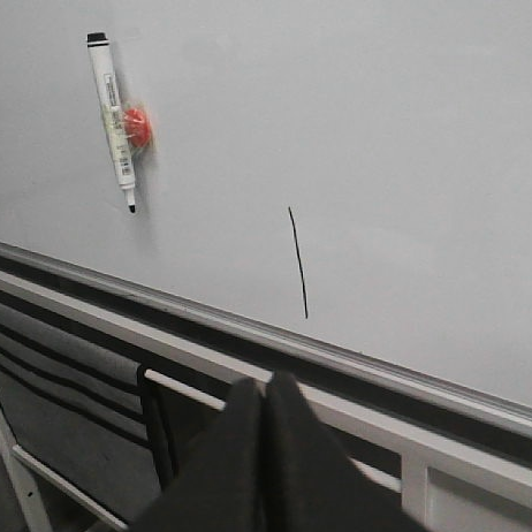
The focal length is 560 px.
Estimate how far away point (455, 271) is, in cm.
32.8
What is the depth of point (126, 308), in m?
0.579
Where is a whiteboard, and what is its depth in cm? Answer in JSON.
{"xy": [442, 143], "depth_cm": 30.4}
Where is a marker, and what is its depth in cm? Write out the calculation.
Pixel: (99, 52)
Opposite edges: (95, 32), (132, 212)
Apparent size = √((132 − 95)² + (212 − 32)²) = 184 px
Actual size ≈ 13.5 cm
Distance = focal length × actual size ÷ apparent size = 560 × 13.5 ÷ 184 = 41.1 cm
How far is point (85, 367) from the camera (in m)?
0.665
